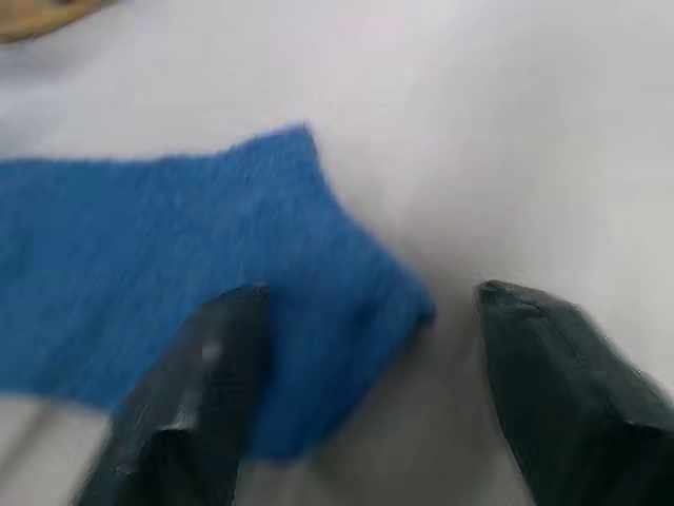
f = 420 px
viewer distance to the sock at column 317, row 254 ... 10.6 centimeters
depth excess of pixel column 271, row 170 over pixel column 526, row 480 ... 5.4 centimeters
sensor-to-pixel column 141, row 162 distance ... 13.5 centimeters
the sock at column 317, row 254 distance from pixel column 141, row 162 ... 7.2 centimeters
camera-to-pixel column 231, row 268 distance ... 11.0 centimeters
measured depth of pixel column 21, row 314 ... 10.9 centimeters
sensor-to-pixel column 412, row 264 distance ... 10.3 centimeters
